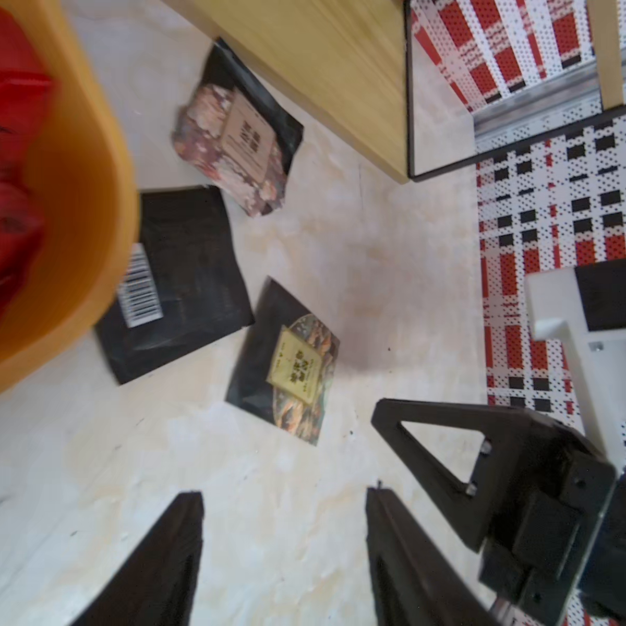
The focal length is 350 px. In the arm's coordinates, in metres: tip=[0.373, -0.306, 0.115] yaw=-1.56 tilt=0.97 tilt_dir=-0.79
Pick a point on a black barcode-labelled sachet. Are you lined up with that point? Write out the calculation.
Black barcode-labelled sachet: at (137, 290)
Spot straight below the gripper: (127, 449)
Offset right in the picture ~ -0.001 m
Offset up in the picture ~ 0.069 m
Picture right, in the arm's axes = (cos(yaw), sin(yaw)) = (cos(-1.56), sin(-1.56)) = (0.011, -1.000)
Picture up, in the arm's axes = (-sin(yaw), cos(yaw)) = (1.000, 0.011)
Move = offset right * picture right + offset up * picture up = -0.001 * (0.011, -1.000) + 0.069 * (1.000, 0.011) = (0.069, 0.002) m
New position = tip + move = (0.373, -0.306) + (0.069, 0.002) = (0.442, -0.304) m
Distance to move = sqrt(0.069**2 + 0.002**2) = 0.069 m
Lined up (within 0.02 m)? 0.069 >= 0.02, so no
